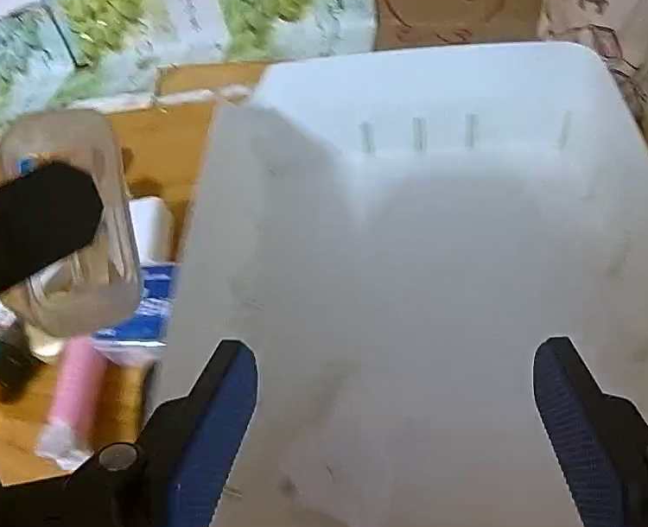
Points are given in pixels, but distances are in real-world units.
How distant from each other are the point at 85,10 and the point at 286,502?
52.2cm

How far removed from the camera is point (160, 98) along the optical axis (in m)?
0.483

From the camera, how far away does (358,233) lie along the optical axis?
1.133 feet

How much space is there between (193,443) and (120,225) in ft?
0.156

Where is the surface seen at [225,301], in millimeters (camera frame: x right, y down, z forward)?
(-53, 21, 287)

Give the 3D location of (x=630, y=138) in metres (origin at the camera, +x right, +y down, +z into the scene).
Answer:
(0.164, -0.065, 0.248)

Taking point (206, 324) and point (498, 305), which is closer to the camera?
point (206, 324)

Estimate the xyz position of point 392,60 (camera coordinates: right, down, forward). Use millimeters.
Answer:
(41, -126, 315)

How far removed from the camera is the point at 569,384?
0.087 meters

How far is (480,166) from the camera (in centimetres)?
35.9

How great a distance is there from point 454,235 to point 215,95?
0.876 feet

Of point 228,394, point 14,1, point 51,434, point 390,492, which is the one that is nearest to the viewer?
point 228,394

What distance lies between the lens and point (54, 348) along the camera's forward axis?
1.058 ft

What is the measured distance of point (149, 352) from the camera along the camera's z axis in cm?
30.0

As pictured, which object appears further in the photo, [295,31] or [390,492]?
[295,31]

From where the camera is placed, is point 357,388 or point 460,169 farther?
point 460,169

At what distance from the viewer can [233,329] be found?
295mm

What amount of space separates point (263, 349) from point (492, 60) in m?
0.228

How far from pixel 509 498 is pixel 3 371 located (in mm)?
317

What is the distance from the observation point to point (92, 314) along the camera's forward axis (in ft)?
0.368

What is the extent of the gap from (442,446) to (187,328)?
0.452ft

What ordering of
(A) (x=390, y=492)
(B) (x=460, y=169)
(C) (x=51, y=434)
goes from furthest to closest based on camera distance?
1. (B) (x=460, y=169)
2. (C) (x=51, y=434)
3. (A) (x=390, y=492)

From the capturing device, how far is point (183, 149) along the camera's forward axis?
1.412 ft
